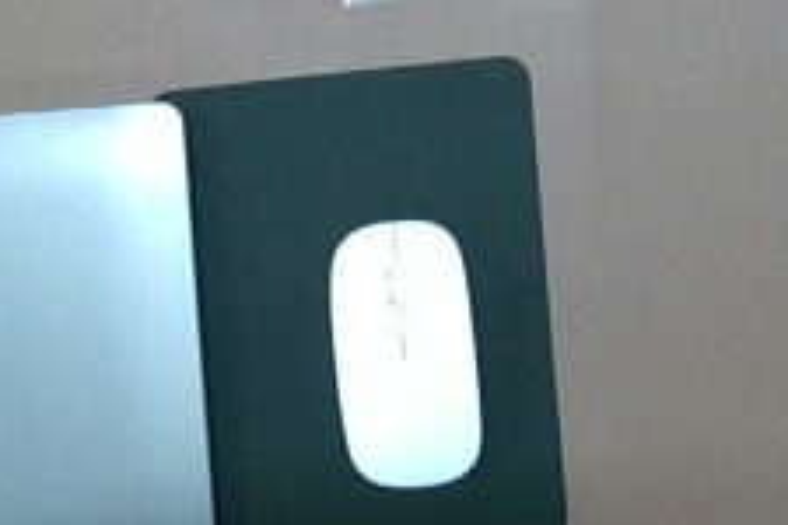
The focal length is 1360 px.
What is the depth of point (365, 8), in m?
0.570
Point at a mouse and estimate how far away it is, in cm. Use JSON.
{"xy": [404, 344], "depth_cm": 57.6}
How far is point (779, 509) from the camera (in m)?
0.573
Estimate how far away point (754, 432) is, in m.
0.571
